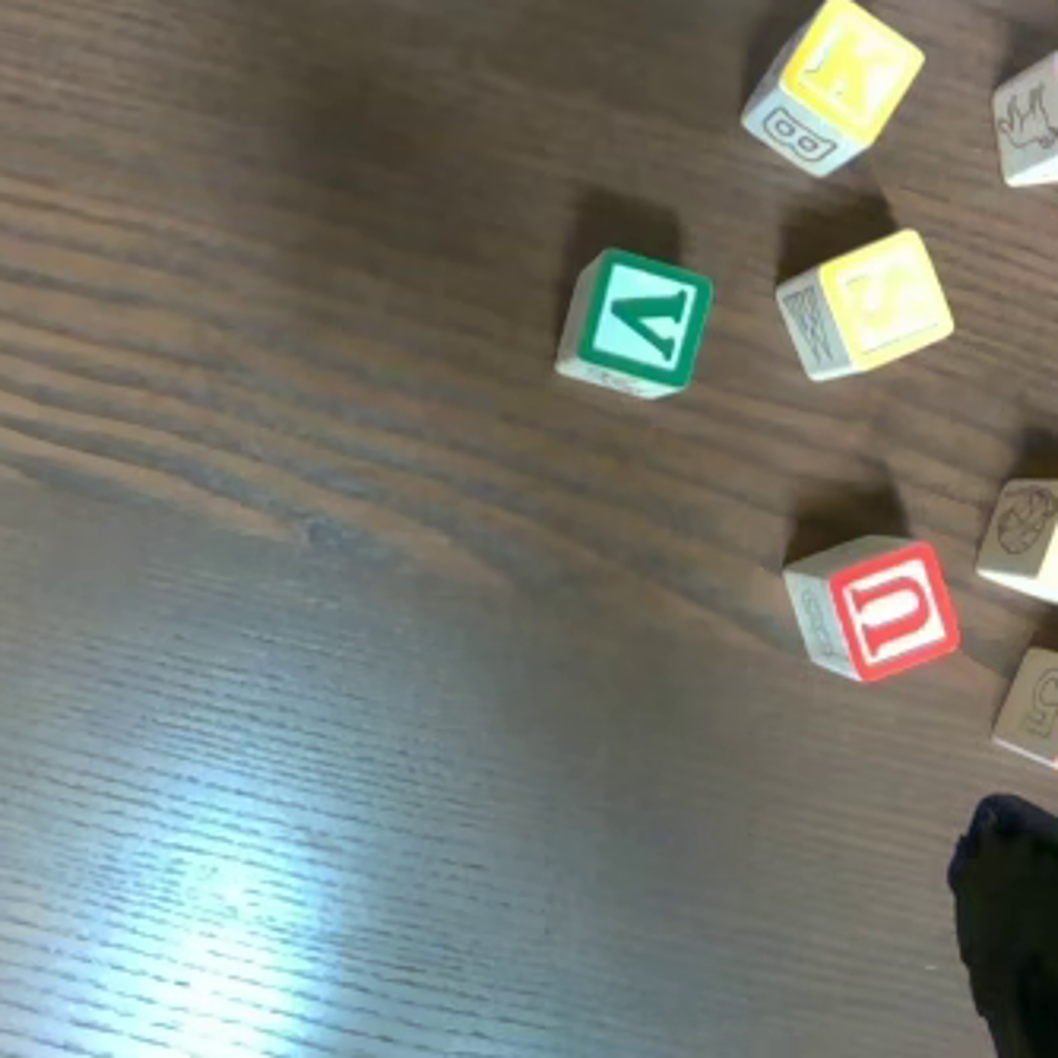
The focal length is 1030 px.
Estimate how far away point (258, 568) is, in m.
0.29
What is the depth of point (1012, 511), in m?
0.29
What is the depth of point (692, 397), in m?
0.30
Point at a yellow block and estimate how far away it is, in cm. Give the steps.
Pixel: (856, 64)
Edge pixels: (802, 36), (899, 101)
Apparent span = sqrt((899 - 802)**2 + (101 - 36)**2) = 117 px
Physical span ~ 3.1 cm
Distance = focal length * physical span / apparent span = 1030 * 3.1 / 117 = 27.3 cm
